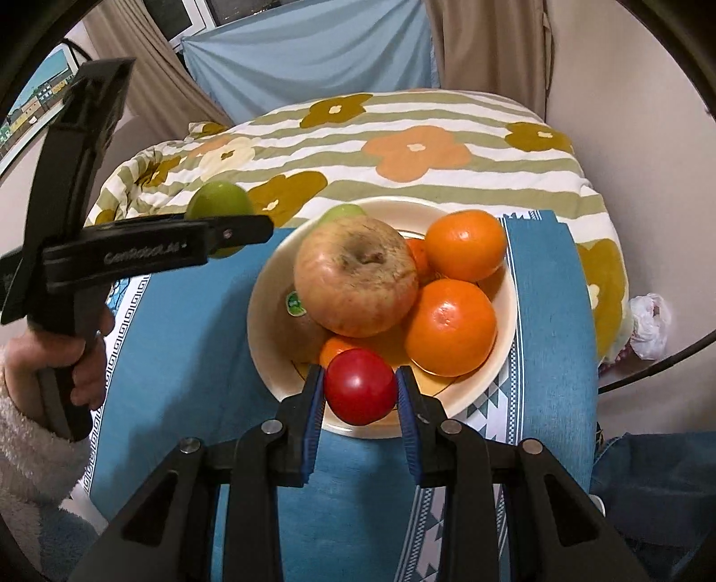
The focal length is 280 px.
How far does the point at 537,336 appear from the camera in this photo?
7.01 inches

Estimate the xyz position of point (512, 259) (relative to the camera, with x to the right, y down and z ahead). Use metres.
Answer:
(0.137, -0.042, 0.214)

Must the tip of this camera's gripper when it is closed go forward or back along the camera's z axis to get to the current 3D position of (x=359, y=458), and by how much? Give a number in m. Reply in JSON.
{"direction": "forward", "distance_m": 0.041}

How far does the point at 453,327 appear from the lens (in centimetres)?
14.7

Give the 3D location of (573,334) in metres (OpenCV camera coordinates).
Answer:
(0.170, 0.022, 0.167)

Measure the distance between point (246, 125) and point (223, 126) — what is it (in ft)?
1.456

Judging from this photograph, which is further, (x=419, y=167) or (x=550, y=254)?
(x=419, y=167)

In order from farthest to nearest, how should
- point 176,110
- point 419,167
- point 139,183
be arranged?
point 176,110, point 139,183, point 419,167

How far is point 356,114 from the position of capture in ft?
2.592

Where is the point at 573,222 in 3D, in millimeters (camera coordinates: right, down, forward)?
(439, -173, 412)

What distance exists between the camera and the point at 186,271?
31.0cm

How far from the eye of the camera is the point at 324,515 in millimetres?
152

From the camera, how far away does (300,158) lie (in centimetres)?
71.6

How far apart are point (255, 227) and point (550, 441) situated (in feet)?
0.792

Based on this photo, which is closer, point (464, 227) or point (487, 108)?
point (464, 227)

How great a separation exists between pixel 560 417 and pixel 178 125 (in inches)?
79.58

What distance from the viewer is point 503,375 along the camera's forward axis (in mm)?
175

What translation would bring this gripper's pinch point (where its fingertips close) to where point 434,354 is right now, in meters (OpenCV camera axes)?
(0.043, -0.009, 0.024)

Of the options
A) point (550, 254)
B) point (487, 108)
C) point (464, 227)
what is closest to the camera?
point (464, 227)

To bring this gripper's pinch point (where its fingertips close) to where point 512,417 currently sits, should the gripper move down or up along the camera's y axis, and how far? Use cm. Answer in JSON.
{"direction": "down", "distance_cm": 4.0}

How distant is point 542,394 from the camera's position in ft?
0.518

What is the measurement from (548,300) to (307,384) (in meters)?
0.199

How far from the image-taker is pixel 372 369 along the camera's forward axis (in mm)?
107

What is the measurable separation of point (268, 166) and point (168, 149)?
2.841 feet

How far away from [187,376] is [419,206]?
0.904ft

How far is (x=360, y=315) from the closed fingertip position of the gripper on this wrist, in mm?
34

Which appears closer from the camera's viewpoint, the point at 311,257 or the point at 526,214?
the point at 311,257
